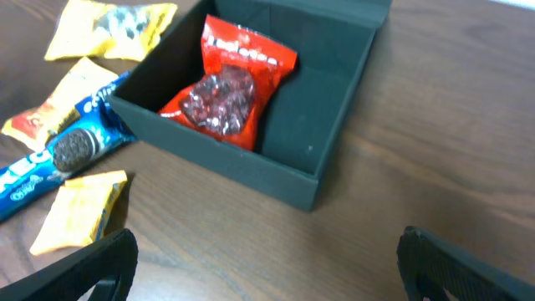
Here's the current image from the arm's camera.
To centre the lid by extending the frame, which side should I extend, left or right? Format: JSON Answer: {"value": "right"}
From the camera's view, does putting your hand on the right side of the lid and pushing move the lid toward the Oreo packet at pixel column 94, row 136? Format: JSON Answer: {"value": "yes"}
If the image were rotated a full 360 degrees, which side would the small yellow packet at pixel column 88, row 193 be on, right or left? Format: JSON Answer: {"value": "left"}
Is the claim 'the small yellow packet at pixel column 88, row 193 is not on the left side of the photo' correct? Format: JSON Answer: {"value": "no"}
